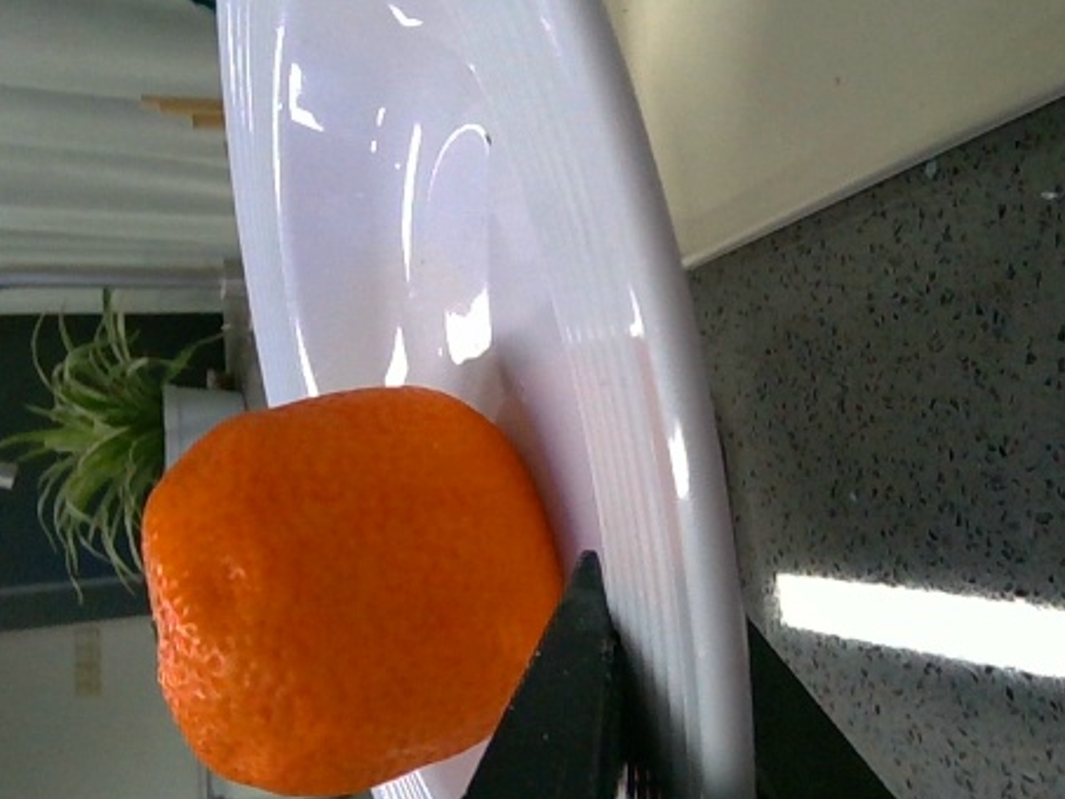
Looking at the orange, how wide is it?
5.8 cm

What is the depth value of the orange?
13.3 cm

